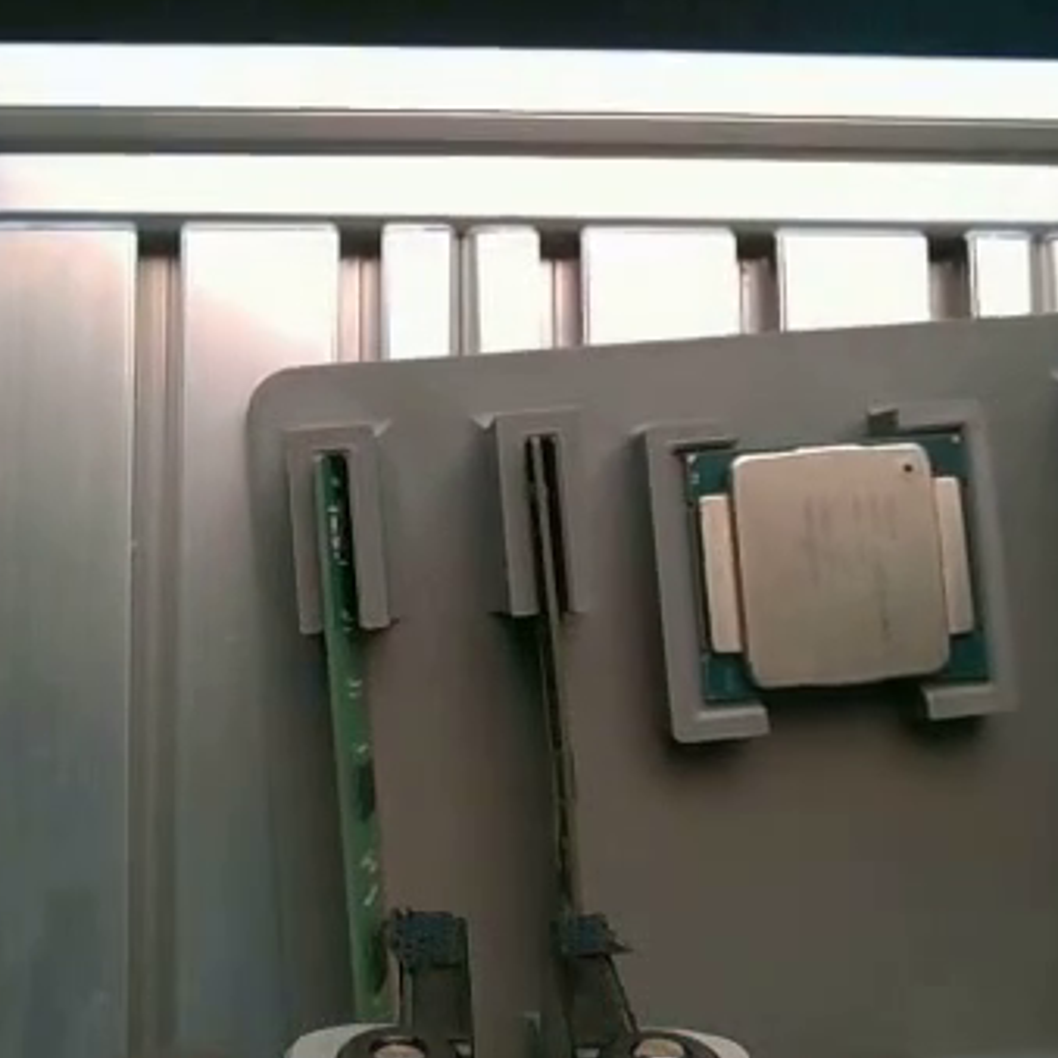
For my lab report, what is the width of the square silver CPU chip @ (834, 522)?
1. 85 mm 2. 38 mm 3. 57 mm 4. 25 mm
2.
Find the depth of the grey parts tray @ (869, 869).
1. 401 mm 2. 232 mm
2.
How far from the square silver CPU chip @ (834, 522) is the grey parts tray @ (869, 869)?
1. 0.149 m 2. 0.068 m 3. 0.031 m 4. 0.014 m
2.
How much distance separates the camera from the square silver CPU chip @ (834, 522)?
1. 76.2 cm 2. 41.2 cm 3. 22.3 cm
3.
